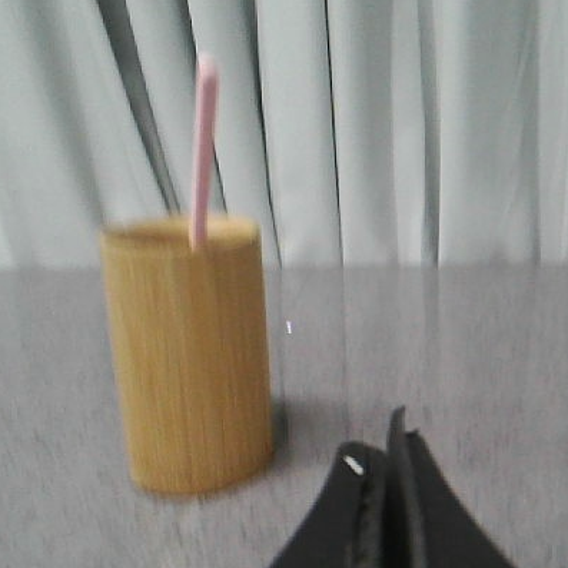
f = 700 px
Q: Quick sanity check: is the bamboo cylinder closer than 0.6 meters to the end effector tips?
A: yes
